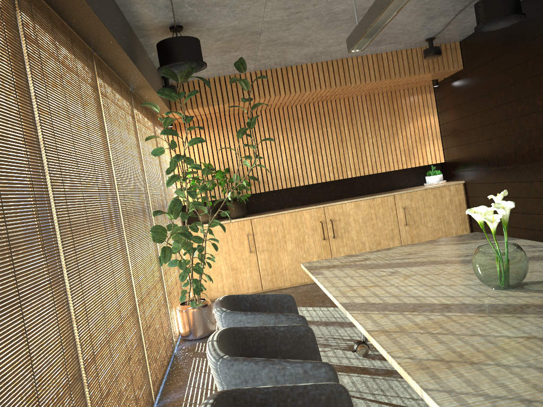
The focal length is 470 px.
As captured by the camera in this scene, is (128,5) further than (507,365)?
Yes

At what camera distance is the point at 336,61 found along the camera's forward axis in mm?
7289

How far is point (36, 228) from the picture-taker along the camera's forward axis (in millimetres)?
2263

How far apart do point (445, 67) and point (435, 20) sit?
1497 millimetres

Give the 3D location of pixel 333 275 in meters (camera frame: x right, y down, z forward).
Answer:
(0.50, 0.58, 3.78)

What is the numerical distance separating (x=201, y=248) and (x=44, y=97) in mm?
3537

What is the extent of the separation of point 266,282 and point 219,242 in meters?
1.01

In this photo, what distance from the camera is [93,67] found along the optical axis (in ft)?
12.7

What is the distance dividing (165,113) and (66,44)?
1.70 m

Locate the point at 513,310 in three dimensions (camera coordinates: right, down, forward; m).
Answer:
(1.18, 0.52, 2.29)

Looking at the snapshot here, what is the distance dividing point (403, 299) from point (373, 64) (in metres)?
5.39

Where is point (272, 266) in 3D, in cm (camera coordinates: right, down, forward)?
(1, 104, 781)

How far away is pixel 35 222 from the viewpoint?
8.10 feet

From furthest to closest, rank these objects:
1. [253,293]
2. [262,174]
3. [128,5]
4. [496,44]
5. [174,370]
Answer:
[262,174] → [253,293] → [496,44] → [174,370] → [128,5]

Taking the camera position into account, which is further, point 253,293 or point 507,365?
point 253,293

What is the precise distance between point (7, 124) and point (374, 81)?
20.1ft

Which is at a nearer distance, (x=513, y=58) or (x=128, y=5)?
(x=128, y=5)

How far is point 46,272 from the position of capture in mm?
2305

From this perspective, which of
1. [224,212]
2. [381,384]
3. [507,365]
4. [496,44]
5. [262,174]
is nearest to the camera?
[507,365]

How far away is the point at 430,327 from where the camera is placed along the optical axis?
7.38ft

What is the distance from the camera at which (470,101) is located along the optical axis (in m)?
7.44

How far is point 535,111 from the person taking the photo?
594 cm

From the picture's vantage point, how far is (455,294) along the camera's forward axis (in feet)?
8.88
